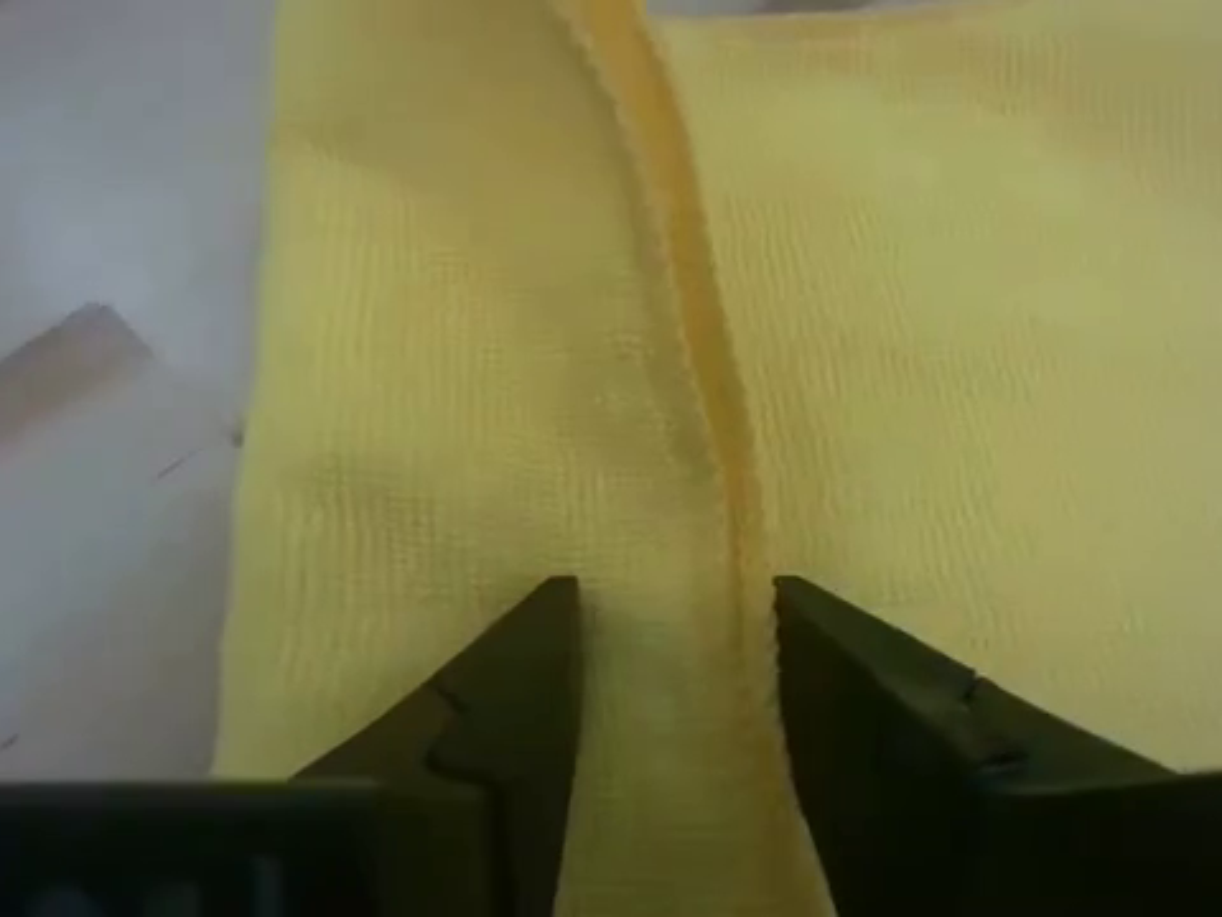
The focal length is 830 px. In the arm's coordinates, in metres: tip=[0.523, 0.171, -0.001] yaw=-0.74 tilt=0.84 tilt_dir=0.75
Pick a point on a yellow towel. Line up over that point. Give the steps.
Yellow towel: at (887, 304)
Going straight down, the gripper lands at: (669, 611)
Gap right in the image ~ 0.036 m
Gap up in the image ~ 0.052 m
Image right, in the arm's axes = (cos(yaw), sin(yaw)) = (cos(-0.74), sin(-0.74)) = (0.738, -0.674)
Image up, in the arm's axes = (-sin(yaw), cos(yaw)) = (0.674, 0.738)
Move = gap right * image right + gap up * image up = 0.036 * (0.738, -0.674) + 0.052 * (0.674, 0.738) = (0.062, 0.014) m
New position = tip + move = (0.523, 0.171) + (0.062, 0.014) = (0.585, 0.185) m
Length of the move = sqrt(0.062**2 + 0.014**2) = 0.064 m
Already lined up (within 0.02 m)? 0.064 >= 0.02, so no
